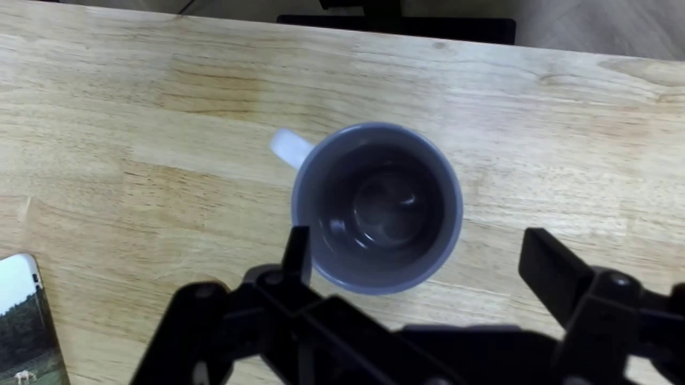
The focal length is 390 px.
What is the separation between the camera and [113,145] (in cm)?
36.3

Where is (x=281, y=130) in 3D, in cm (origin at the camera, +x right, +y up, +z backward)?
(-5.3, 5.5, -33.4)

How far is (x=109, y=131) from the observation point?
14.34 inches

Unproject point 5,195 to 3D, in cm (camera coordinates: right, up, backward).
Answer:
(-32.9, -0.1, -38.2)

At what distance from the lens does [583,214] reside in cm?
29.0

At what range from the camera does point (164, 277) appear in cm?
34.9

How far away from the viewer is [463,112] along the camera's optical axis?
308 mm

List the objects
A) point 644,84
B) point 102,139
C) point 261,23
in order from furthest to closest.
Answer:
point 102,139, point 261,23, point 644,84

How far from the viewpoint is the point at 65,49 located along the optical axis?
1.233 ft

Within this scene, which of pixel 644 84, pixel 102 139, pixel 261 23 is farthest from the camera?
pixel 102 139

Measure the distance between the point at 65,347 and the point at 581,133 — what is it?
0.479 meters

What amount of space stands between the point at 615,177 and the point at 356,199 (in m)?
0.190

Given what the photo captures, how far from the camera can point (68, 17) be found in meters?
0.377

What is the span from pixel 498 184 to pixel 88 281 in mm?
371

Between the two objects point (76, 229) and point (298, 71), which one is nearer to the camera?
point (298, 71)

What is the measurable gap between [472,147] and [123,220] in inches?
12.26

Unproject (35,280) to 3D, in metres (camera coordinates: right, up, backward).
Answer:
(-0.289, -0.080, -0.367)

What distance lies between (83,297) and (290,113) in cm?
25.7

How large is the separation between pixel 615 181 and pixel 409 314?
181 millimetres

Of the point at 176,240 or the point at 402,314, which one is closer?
the point at 402,314

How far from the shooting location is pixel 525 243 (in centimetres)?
15.7

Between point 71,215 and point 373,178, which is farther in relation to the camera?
point 71,215

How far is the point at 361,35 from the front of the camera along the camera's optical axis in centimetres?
32.5
